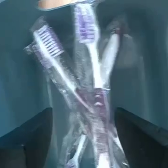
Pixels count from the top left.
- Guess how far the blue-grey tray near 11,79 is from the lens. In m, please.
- About 0.135 m.
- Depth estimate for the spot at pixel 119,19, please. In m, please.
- About 0.134 m.
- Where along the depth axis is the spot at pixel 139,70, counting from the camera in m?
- About 0.154 m.
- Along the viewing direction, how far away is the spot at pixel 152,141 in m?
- About 0.067 m.
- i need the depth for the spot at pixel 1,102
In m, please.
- About 0.125 m.
